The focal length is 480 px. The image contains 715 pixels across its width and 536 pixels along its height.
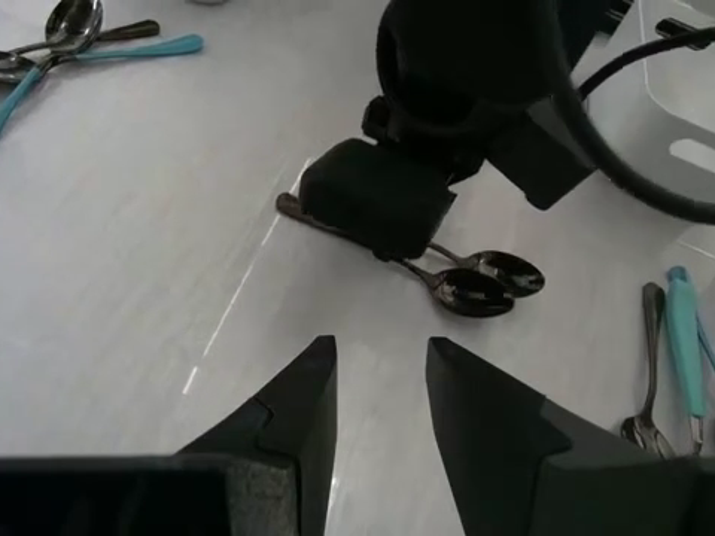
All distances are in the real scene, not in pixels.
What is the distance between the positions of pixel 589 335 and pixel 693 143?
0.188 meters

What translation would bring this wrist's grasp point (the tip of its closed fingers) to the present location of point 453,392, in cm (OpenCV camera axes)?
(1.1, 0.2, -2.2)

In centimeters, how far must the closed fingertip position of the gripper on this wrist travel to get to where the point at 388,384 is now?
18.4

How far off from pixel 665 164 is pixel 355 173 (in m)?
0.325

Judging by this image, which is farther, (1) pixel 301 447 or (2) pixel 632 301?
(2) pixel 632 301

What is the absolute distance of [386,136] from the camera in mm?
227

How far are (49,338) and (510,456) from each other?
258 mm

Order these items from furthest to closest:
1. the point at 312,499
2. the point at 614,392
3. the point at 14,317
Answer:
the point at 614,392 > the point at 14,317 > the point at 312,499

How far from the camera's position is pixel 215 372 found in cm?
26.2

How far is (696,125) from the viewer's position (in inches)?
14.35

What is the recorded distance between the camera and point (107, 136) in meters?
0.320

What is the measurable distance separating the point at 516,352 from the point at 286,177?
0.198 m

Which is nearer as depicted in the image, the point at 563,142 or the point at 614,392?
the point at 563,142

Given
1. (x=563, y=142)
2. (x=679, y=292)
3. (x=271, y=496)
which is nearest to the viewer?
(x=271, y=496)

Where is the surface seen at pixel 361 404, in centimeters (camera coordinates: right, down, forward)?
(0.2, 7.8, 27.6)

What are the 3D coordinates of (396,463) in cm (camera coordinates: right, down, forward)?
(2.2, 10.8, 26.5)

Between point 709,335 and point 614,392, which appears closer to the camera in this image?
point 614,392

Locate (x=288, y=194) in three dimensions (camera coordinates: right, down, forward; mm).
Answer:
(-48, -51, 332)

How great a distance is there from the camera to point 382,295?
0.316 metres

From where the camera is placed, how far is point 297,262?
1.020 ft

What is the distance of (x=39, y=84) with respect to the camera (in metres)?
0.325

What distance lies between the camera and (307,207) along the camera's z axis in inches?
8.06

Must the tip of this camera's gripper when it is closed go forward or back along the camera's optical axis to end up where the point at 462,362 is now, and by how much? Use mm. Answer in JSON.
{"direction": "back", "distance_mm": 20}

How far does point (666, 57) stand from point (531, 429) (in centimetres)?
57.4

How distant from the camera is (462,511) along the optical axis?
85 millimetres

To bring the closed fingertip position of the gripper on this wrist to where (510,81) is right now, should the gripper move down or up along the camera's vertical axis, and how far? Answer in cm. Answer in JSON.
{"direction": "up", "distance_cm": 7.7}

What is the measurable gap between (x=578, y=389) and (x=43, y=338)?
1.060 ft
